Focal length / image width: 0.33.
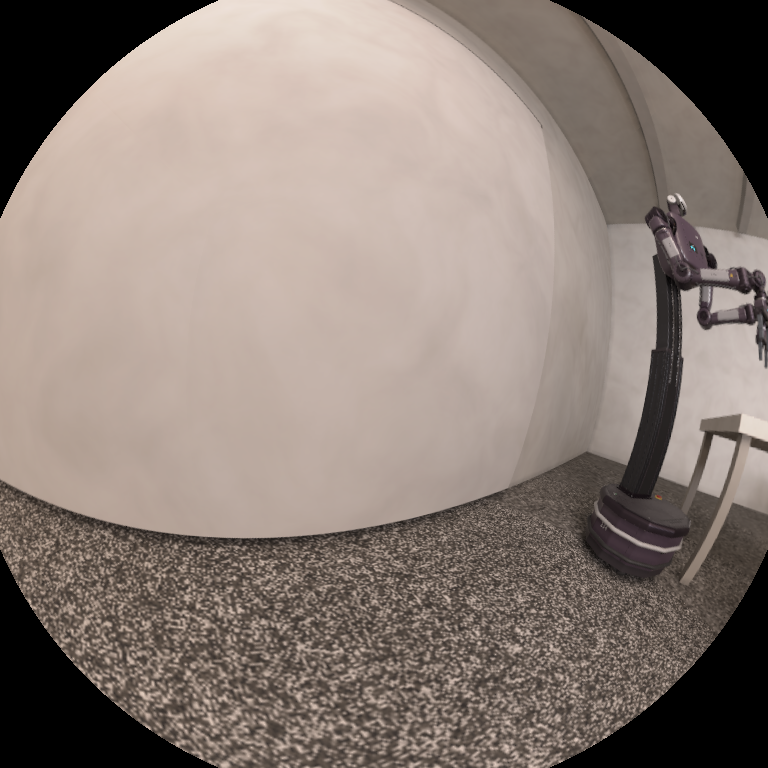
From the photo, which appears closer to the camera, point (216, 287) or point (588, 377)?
point (216, 287)

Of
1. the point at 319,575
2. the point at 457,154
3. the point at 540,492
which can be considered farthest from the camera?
the point at 540,492

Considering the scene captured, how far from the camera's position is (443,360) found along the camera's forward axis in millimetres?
723

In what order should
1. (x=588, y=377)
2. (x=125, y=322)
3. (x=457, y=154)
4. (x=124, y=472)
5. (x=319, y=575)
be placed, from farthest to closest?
1. (x=588, y=377)
2. (x=457, y=154)
3. (x=319, y=575)
4. (x=124, y=472)
5. (x=125, y=322)

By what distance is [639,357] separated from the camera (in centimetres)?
231.4

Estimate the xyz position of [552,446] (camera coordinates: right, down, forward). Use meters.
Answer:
(1.338, 0.496, 1.650)

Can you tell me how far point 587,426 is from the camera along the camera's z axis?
248.5 cm

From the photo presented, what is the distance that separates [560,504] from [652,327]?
135.71 inches

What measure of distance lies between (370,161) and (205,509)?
0.95 meters

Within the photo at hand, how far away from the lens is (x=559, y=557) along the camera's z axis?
63.5 centimetres

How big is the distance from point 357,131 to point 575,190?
2.63 m

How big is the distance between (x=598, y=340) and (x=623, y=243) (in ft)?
7.93

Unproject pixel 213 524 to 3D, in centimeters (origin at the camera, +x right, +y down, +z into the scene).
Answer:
(-41.0, 33.8, 44.3)

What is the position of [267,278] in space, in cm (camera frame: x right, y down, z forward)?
(-23.1, -20.9, 43.3)

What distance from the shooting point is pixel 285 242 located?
434mm

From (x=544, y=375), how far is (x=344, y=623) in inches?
58.61

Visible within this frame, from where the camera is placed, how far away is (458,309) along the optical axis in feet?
2.36

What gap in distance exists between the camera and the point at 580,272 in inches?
60.52

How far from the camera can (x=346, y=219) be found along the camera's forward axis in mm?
488

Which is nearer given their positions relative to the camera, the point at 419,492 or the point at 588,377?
the point at 419,492

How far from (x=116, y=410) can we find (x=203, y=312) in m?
0.28

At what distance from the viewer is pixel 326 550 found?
60.2 cm

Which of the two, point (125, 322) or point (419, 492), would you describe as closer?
point (125, 322)
